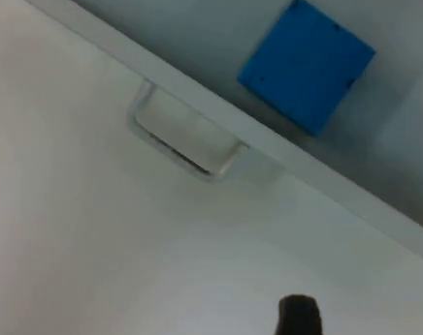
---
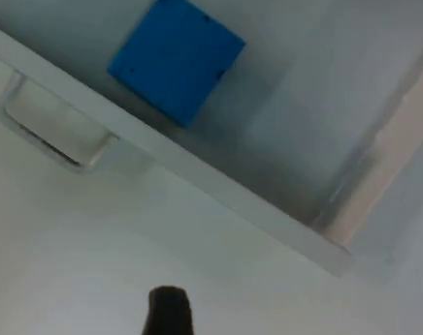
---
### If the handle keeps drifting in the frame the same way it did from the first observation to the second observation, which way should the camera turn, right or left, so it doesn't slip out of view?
Left

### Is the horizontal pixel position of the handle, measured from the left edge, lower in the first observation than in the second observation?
No

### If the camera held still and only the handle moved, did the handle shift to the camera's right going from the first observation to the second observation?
No

